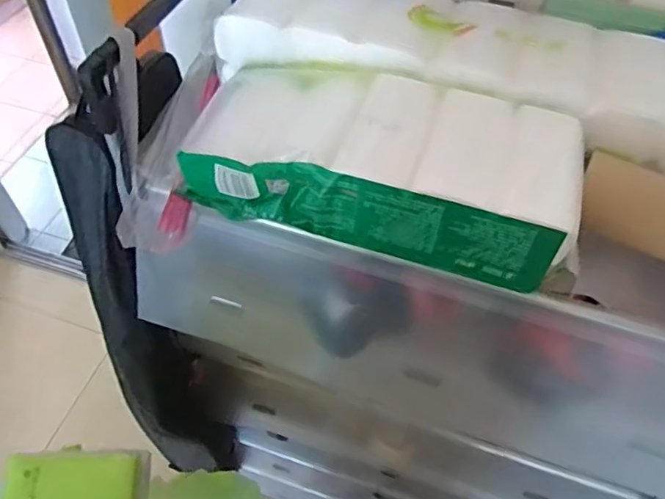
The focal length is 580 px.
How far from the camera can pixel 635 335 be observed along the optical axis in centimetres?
50.3

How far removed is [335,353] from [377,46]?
0.307 metres

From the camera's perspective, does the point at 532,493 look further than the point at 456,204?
Yes

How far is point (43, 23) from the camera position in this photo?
7.465 feet

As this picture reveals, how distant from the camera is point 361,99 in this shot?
1.681 ft

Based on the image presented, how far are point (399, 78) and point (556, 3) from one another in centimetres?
21.2

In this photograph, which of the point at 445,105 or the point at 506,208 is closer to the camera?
the point at 506,208

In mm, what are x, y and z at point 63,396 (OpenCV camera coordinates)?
(-741, 405, 1597)

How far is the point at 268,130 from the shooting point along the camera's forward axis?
19.64 inches

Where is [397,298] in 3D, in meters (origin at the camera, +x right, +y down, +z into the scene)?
(0.063, 0.047, 0.563)

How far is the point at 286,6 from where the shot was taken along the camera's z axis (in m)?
0.550

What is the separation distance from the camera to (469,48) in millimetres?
539

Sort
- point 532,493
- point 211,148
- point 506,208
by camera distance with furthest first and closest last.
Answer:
1. point 532,493
2. point 211,148
3. point 506,208

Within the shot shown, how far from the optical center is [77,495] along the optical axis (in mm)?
404

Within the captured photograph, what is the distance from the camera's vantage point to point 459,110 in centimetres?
49.9

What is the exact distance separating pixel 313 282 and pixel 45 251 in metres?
1.774

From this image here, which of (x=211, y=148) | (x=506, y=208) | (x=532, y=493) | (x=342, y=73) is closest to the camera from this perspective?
(x=506, y=208)

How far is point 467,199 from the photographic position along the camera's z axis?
440 mm

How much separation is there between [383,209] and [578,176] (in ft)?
0.518

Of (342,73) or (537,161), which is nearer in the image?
(537,161)

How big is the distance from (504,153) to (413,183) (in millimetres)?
83

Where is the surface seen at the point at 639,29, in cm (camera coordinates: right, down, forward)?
(31.1, -22.3, 58.7)

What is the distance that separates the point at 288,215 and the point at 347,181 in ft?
0.225
